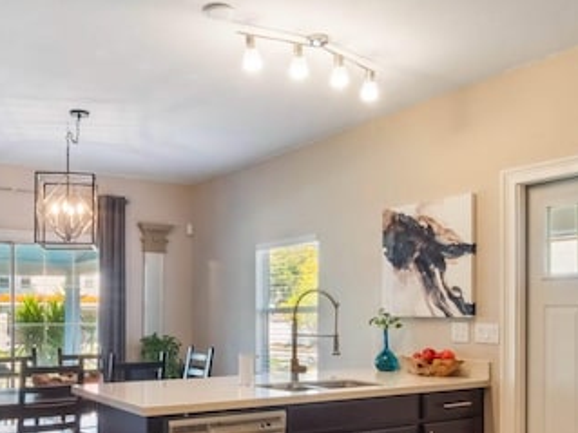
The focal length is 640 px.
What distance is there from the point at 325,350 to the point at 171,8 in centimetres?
295

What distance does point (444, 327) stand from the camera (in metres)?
4.14

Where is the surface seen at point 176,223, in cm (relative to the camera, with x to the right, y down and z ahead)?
(-121, 9, 687)

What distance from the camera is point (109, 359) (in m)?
5.47

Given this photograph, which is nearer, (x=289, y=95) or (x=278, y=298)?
(x=289, y=95)

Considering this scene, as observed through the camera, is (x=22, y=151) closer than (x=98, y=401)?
No

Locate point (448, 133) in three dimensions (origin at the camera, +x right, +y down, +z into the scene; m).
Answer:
(0.99, -0.51, 4.29)

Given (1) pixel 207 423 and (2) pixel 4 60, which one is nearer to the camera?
(1) pixel 207 423

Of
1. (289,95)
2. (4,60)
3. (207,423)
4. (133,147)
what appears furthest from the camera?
(133,147)

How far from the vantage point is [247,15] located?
10.4 feet

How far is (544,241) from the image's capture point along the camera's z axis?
3.79m

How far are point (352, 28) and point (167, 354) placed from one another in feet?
13.0

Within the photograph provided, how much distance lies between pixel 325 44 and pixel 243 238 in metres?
2.93

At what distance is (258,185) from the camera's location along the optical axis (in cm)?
602

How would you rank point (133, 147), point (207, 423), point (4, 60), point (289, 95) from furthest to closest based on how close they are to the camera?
point (133, 147) > point (289, 95) > point (4, 60) > point (207, 423)

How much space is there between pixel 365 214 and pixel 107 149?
231 centimetres

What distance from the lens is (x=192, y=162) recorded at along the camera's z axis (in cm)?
606

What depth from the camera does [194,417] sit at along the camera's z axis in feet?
8.81

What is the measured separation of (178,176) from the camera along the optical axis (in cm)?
666

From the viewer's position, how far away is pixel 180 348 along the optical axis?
6.64 meters

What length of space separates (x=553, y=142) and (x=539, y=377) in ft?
4.28

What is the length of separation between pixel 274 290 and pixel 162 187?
1884 millimetres

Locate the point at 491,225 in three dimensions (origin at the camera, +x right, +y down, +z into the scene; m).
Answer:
(1.19, 0.07, 3.97)
